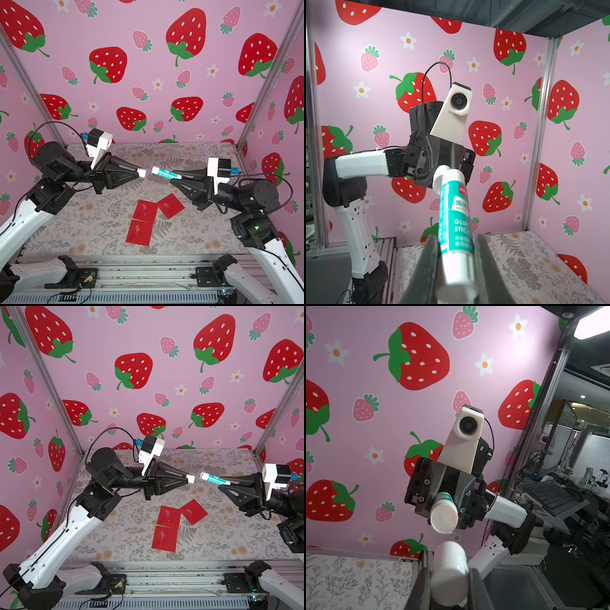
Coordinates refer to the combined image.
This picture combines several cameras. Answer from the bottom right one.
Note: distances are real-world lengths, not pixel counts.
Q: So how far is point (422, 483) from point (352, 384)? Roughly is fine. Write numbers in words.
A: Forty-nine centimetres
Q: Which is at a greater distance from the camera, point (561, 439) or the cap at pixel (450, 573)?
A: Point (561, 439)
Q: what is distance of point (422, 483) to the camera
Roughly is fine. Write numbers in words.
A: Twenty-five centimetres
